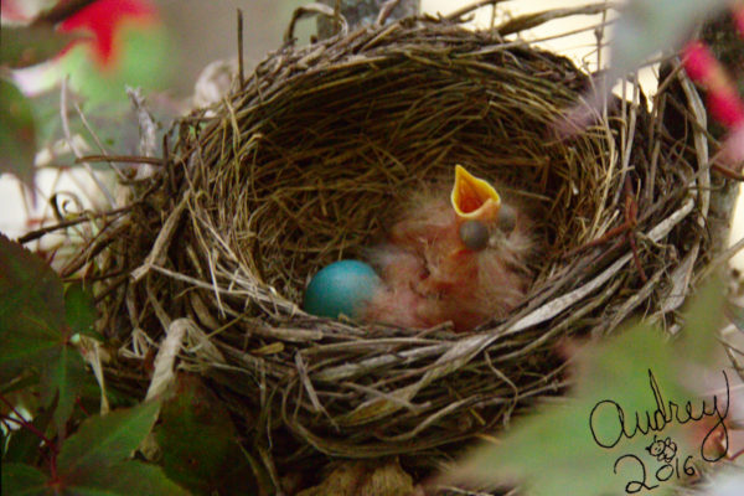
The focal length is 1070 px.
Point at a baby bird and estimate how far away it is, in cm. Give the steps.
Pixel: (453, 259)
Edges: (362, 319), (523, 212)
Span in pixels = √((523 − 362)² + (319 − 212)²) = 193 px
Physical span ≈ 5.0 cm
Distance = focal length × physical span / span in pixels = 1070 × 5.0 / 193 = 27.7 cm
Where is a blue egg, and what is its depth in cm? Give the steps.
Pixel: (341, 289)
Edges: (303, 306), (376, 274)
Span in pixels = √((376 − 303)² + (306 − 274)²) = 80 px
Physical span ≈ 2.1 cm
Distance = focal length × physical span / span in pixels = 1070 × 2.1 / 80 = 28.1 cm
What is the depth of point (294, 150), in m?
0.302
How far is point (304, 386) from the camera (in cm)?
22.5
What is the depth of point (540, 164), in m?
0.297
